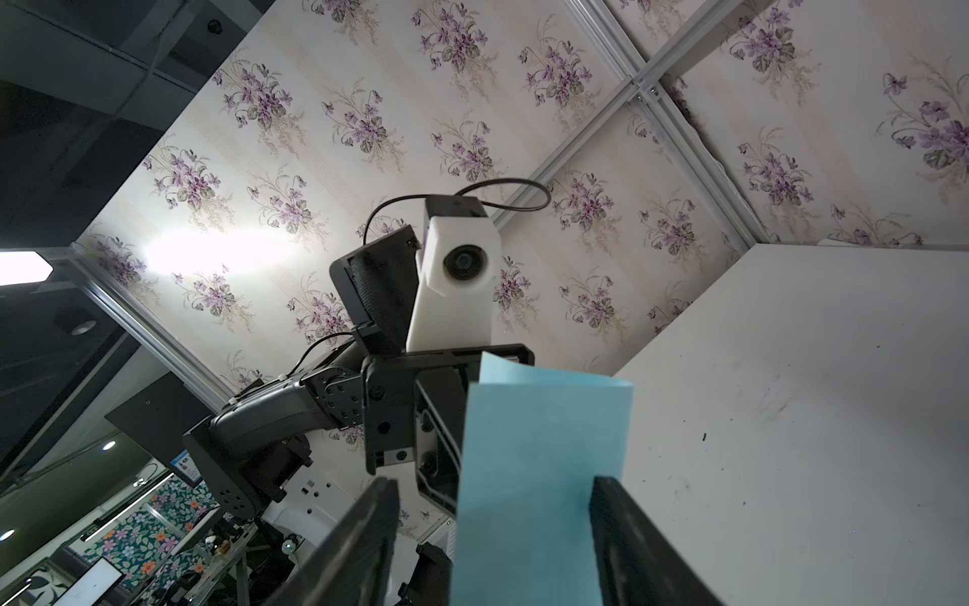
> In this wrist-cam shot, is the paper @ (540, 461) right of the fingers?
yes
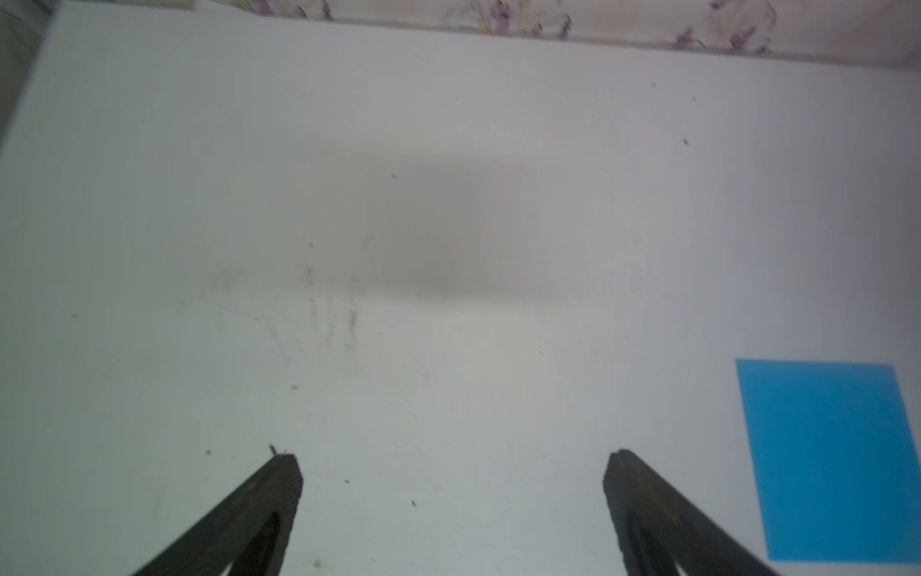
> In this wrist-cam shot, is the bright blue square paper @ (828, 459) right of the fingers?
yes
